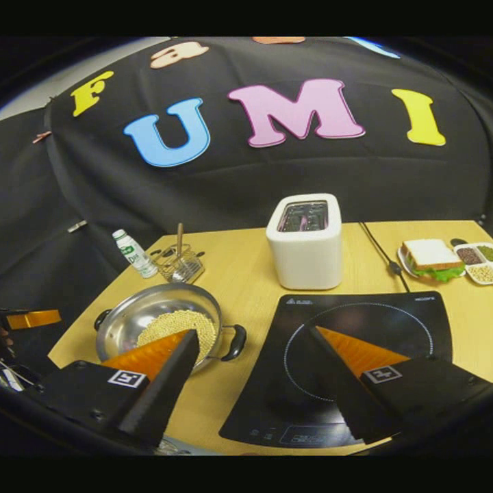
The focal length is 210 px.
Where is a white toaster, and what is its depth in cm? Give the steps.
Position in the image: (307, 242)
Endpoints: (268, 242), (342, 241)
Size in the image = √((342 - 268)² + (242 - 241)²) = 74 px
Physical size ≈ 12.2 cm
Distance = focal length · physical size / size in the image = 210 · 12.2 / 74 = 34.6 cm
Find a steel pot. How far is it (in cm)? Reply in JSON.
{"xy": [133, 318], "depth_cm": 40.7}
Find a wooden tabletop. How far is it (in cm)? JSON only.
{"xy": [213, 402], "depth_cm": 25.6}
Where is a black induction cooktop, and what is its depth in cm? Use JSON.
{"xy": [359, 322], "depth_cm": 25.5}
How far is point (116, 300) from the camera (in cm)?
54.0
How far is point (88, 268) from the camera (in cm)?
96.0
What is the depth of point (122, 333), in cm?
37.4
